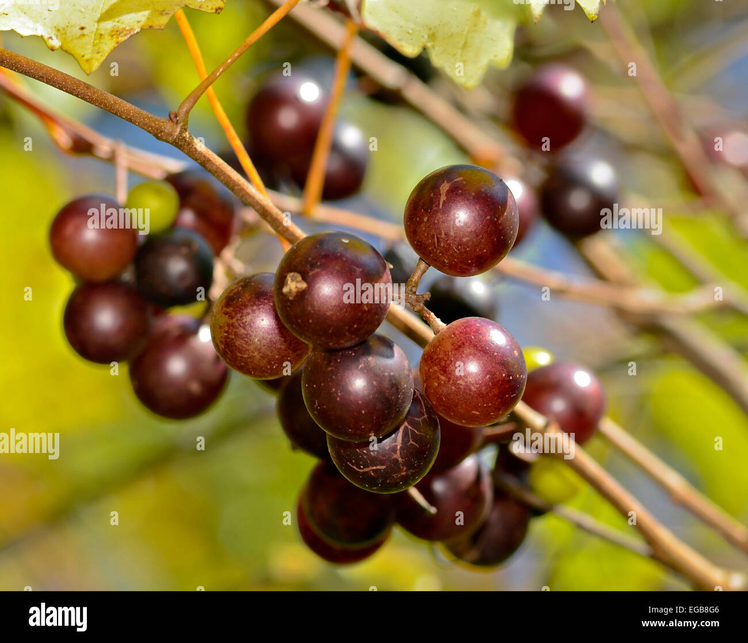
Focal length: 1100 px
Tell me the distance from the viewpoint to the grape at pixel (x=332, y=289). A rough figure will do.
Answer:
18 centimeters
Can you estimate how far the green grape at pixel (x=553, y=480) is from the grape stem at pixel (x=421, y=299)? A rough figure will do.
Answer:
9 centimeters
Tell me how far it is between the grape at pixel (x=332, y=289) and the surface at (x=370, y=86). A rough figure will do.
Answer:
19 centimeters
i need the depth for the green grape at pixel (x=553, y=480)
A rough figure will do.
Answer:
27 centimeters
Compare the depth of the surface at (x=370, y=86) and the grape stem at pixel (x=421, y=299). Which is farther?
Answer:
the surface at (x=370, y=86)
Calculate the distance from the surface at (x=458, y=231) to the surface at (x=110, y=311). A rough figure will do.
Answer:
9 centimeters
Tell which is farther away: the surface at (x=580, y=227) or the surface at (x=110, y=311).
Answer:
the surface at (x=580, y=227)
